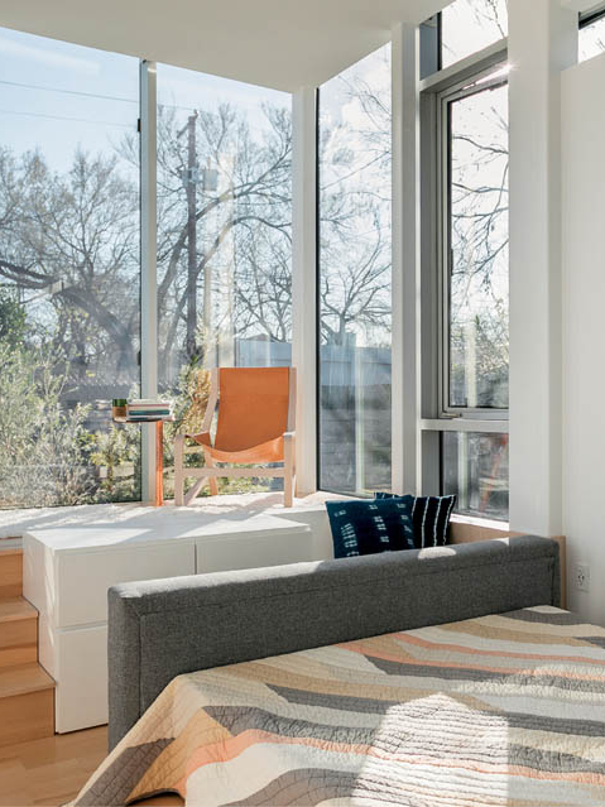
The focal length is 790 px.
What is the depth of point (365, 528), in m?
3.199
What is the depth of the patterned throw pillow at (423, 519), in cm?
339.8
